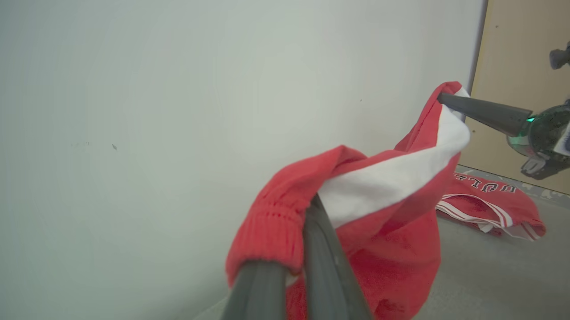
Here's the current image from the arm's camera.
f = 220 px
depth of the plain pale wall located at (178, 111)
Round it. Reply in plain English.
About 38 centimetres from the camera.
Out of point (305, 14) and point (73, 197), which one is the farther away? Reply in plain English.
Point (305, 14), I'd say.
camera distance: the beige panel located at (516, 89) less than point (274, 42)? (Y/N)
N
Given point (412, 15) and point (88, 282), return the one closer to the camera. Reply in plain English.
Point (88, 282) is closer.
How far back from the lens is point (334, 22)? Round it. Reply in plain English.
It's roughly 53 centimetres from the lens.
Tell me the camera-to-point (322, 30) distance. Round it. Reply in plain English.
Roughly 51 centimetres from the viewpoint.
